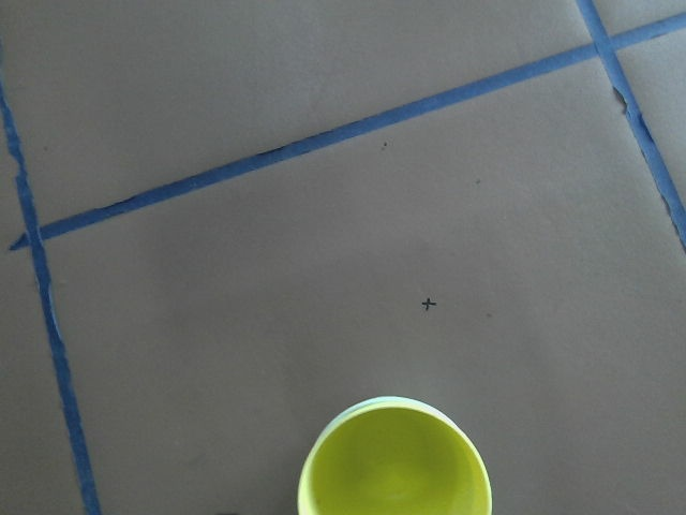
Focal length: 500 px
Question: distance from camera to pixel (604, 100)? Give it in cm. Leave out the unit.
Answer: 31.9

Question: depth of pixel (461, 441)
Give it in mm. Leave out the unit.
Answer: 265

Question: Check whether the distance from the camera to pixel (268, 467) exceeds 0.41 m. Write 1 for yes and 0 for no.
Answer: 0

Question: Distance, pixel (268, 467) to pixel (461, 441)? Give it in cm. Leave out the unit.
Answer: 11.7

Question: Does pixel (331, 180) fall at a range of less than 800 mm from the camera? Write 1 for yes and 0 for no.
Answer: 1

